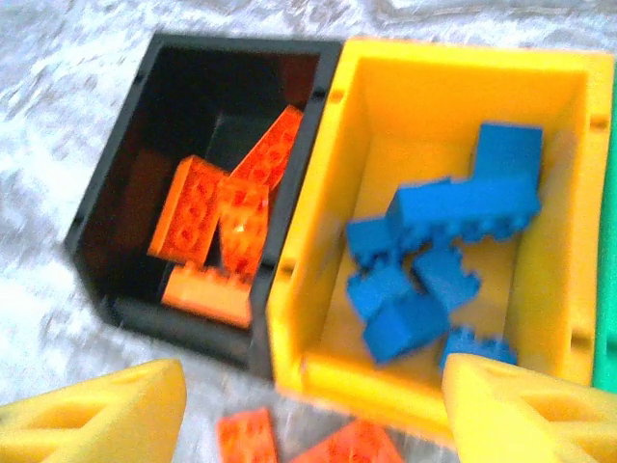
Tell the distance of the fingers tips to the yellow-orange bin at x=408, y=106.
~6.7 in
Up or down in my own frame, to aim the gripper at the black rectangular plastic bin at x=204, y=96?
up
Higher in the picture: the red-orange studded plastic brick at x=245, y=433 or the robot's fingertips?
the robot's fingertips
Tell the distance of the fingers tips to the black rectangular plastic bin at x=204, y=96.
~8.9 in
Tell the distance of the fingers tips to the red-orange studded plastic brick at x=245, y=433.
~5.9 in
